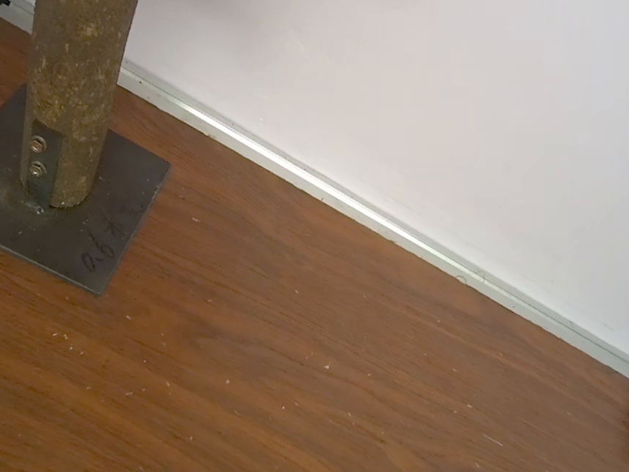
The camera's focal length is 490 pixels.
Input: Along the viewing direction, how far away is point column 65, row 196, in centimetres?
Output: 35.6 cm
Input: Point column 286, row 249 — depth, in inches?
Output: 18.3 in
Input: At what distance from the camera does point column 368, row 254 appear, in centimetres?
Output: 51.5 cm
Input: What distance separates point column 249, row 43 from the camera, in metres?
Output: 0.461 m
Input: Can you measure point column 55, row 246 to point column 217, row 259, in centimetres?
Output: 13.1 cm
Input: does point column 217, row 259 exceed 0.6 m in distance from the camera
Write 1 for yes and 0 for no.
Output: 0
